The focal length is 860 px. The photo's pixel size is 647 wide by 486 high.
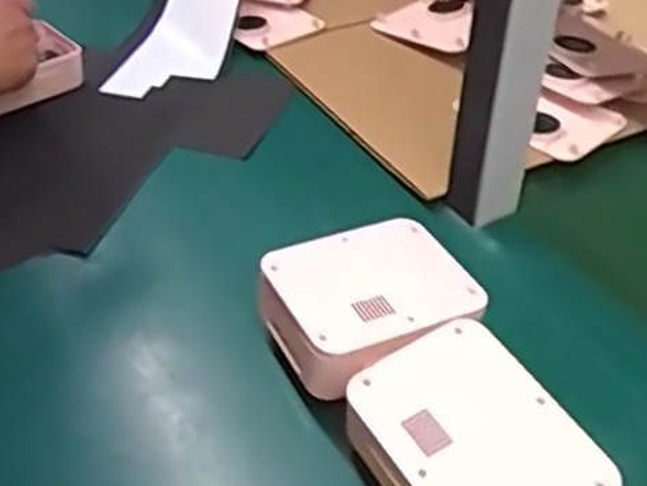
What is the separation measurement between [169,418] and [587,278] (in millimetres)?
323

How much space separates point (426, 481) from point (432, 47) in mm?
511

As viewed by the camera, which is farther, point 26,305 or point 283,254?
point 26,305

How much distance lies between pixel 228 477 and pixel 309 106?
14.79 inches

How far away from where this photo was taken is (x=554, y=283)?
652 millimetres

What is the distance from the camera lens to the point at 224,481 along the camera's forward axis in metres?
0.532

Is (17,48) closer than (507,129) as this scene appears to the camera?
No

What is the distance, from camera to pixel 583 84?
2.607 ft

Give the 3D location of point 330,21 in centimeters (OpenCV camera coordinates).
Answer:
(0.7, -24.2, 92.6)

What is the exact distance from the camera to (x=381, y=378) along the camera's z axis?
1.673ft

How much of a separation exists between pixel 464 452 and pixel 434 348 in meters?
0.066

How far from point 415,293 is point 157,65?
43.7cm

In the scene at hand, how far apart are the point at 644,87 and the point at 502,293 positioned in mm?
300

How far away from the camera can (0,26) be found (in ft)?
2.367

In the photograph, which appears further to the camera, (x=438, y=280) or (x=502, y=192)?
(x=502, y=192)

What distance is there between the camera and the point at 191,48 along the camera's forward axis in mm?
880

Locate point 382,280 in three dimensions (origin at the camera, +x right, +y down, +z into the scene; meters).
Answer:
(0.038, 0.024, 0.577)

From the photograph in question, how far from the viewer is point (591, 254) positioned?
2.257ft

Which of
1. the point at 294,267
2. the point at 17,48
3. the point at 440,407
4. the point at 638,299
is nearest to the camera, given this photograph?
the point at 440,407

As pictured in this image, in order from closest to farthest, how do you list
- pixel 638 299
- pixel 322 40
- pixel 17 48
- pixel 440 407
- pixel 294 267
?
pixel 440 407 < pixel 294 267 < pixel 638 299 < pixel 17 48 < pixel 322 40

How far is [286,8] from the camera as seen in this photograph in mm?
929

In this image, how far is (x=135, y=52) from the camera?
2.954 feet

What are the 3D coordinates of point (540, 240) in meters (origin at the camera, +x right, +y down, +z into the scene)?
(0.165, -0.003, 0.688)
